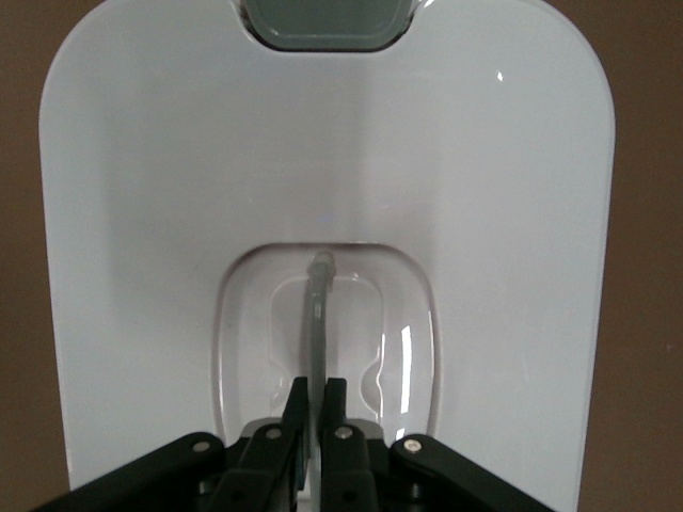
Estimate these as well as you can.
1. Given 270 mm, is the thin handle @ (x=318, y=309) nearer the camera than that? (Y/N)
Y
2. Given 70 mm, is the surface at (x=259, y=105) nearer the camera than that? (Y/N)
N
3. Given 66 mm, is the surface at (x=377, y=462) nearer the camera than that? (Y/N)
N
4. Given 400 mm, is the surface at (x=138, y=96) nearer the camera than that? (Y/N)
Y
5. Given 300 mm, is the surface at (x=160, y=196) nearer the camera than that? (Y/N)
Y
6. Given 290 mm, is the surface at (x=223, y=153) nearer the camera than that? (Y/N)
Y
